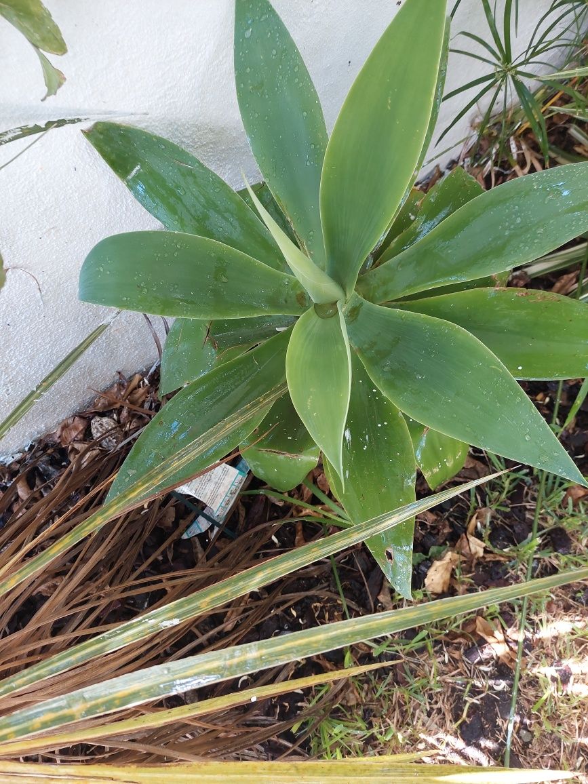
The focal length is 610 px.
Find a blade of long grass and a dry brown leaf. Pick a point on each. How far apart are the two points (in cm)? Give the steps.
Blade of long grass: at (467, 108), depth ≈ 75.2 cm
Dry brown leaf: at (496, 641), depth ≈ 82.0 cm
Gap across the image ≈ 68.6 cm
Depth gap = 82.0 − 75.2 = 6.8 cm
Total distance = √(gap across the image² + depth gap²) = √(68.6² + 6.8²) = 68.9 cm
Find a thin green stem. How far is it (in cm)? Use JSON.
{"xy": [523, 622], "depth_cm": 79.3}
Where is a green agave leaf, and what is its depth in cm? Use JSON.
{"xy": [378, 474], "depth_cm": 58.3}
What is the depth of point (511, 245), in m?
0.532
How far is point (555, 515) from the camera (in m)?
0.851
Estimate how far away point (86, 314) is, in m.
0.776
